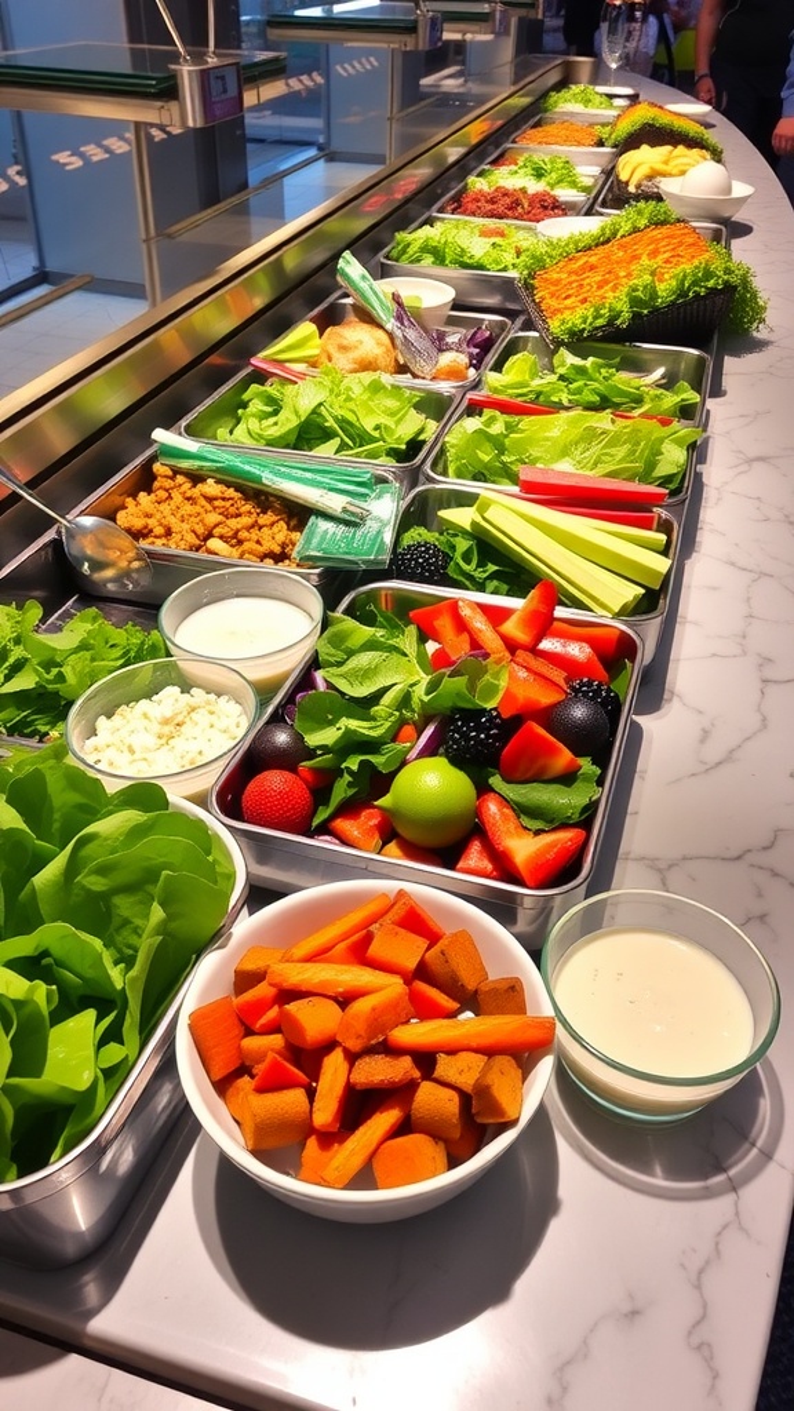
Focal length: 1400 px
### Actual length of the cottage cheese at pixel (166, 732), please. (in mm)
101mm

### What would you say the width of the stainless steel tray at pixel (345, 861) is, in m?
0.213m

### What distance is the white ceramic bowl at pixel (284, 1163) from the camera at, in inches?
26.1in

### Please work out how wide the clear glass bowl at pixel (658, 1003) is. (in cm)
12.2cm

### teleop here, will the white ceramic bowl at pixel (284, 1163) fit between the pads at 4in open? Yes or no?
no

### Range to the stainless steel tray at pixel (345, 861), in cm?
76.7cm

